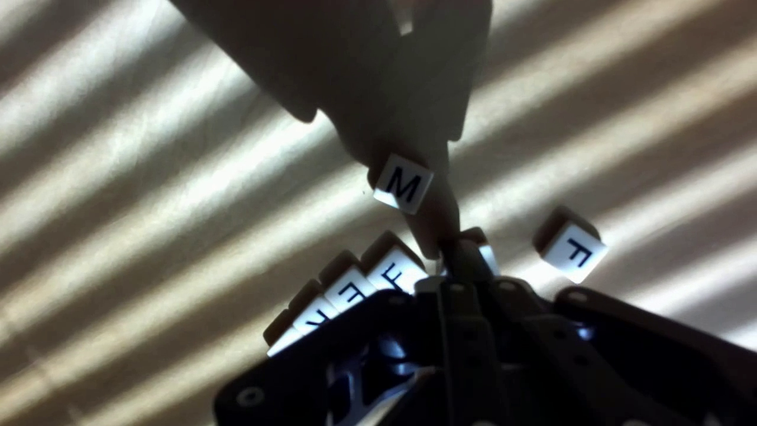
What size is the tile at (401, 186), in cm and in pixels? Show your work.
Actual size ≈ 1.8 cm
Opposite edges: (393, 206), (412, 162)
Size in pixels = √((412 - 393)² + (206 - 162)²) = 48 px
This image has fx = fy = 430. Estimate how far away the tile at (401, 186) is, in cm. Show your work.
Distance = focal length · actual size / size in pixels = 430 · 1.8 / 48 = 16.1 cm
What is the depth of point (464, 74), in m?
0.158
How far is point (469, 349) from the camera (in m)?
0.093
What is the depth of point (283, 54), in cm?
16.2
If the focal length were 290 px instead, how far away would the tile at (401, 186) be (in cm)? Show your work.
Distance = focal length · actual size / size in pixels = 290 · 1.8 / 48 = 10.9 cm
